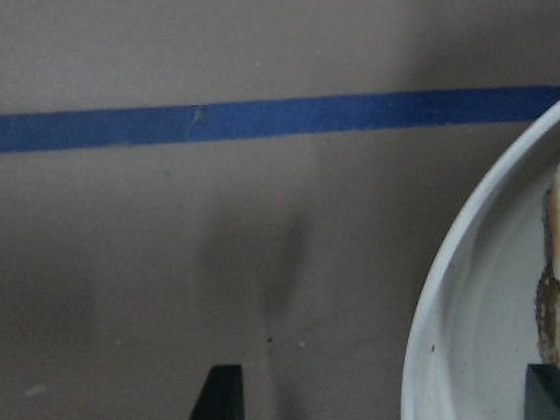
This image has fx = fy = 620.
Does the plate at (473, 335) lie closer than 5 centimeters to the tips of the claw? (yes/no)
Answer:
yes
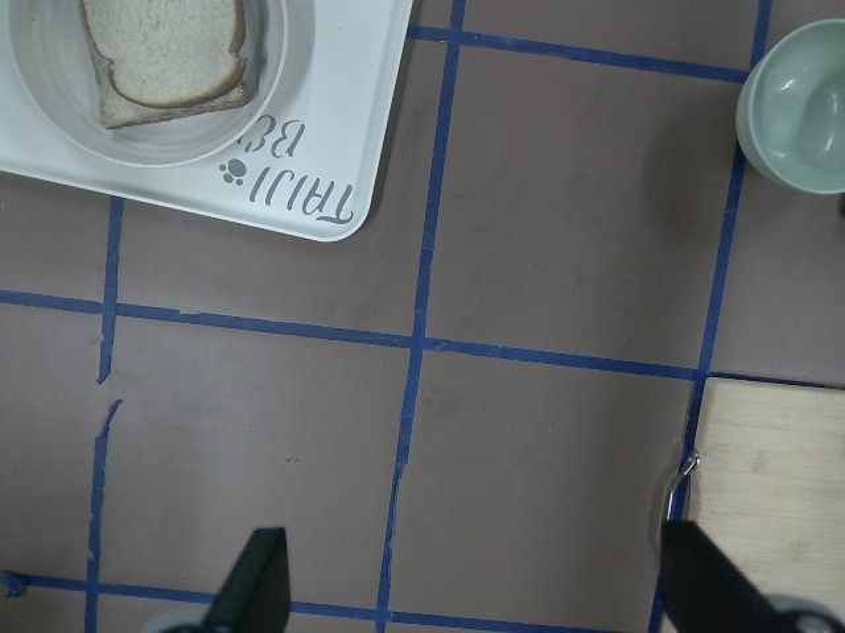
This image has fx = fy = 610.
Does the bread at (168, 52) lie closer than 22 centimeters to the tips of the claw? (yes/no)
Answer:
no
